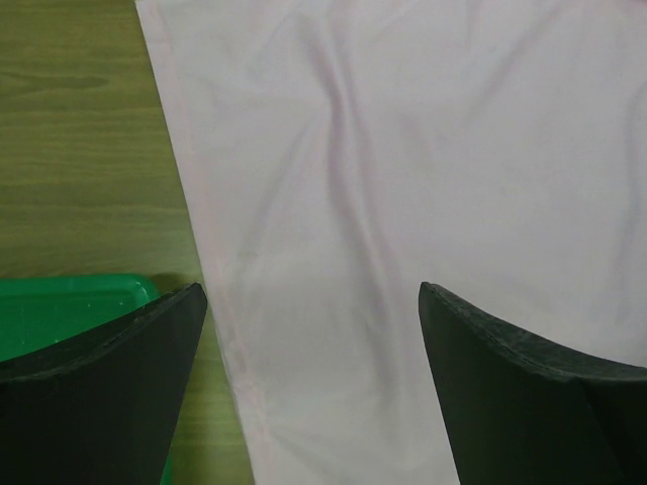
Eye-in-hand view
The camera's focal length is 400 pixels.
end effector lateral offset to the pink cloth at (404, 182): right: 3 inches
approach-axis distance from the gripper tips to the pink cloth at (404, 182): 7 inches
